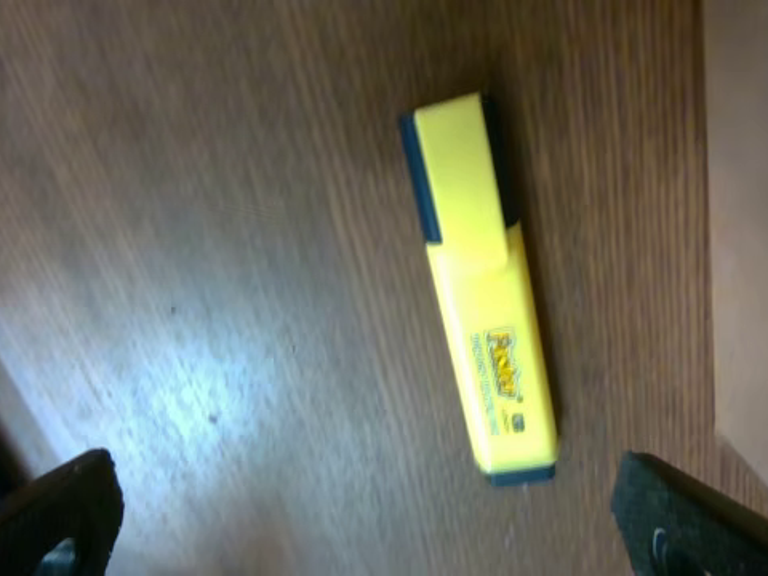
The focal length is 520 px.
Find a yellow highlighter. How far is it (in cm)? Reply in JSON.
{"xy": [466, 208], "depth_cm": 12.8}
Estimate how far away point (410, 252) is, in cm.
15.1
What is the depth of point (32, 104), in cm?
14.5
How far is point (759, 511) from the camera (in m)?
0.174
